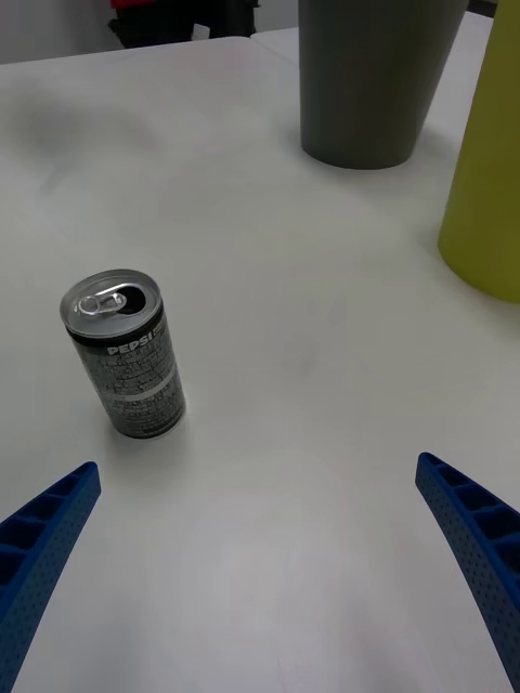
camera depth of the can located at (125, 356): 22 centimetres.
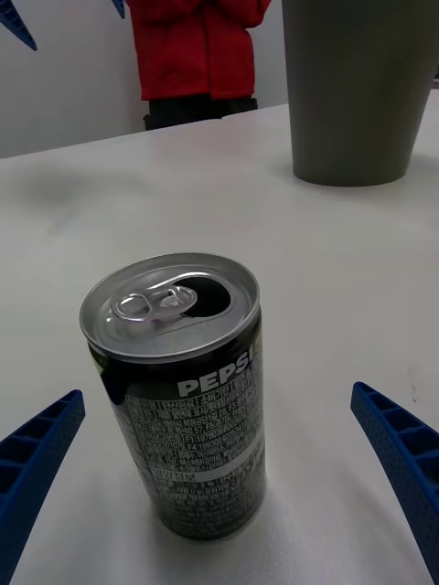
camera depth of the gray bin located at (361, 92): 39 centimetres.
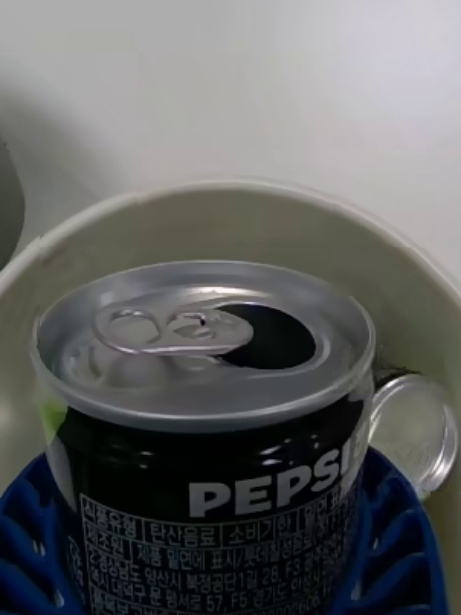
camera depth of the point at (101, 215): 22 centimetres.
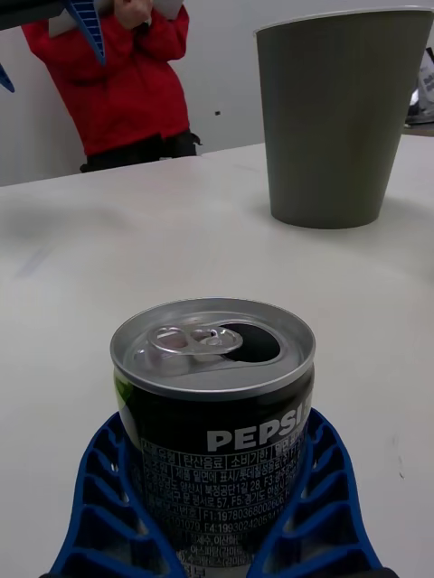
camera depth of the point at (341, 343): 26 centimetres.
